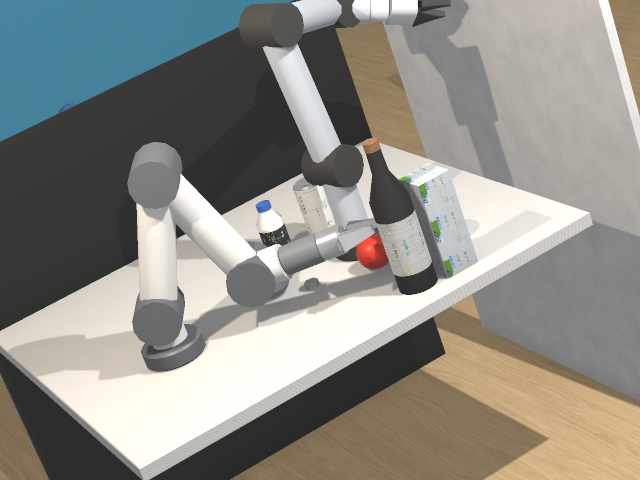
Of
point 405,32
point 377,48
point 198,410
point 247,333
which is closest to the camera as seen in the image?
point 198,410

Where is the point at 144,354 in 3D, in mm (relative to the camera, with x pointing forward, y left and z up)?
(3230, 332, -217)

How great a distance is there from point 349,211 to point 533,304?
771 millimetres

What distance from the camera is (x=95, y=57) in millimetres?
6597

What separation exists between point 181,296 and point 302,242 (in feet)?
0.856

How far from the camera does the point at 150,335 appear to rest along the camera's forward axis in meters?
3.189

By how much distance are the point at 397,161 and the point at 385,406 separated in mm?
639

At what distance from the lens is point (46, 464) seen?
3775 millimetres

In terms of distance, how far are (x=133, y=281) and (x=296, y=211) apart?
0.385 metres

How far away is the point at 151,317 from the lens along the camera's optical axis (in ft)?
10.415

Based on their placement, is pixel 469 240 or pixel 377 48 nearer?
pixel 469 240

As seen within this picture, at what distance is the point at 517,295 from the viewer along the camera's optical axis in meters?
4.013

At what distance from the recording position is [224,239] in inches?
124.44

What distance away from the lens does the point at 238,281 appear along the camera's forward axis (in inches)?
125.52

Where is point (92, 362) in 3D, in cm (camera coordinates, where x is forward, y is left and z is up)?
(335.9, 44.8, -24.1)

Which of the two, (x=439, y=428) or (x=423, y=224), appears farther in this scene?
(x=439, y=428)

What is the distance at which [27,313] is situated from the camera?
3.678 metres
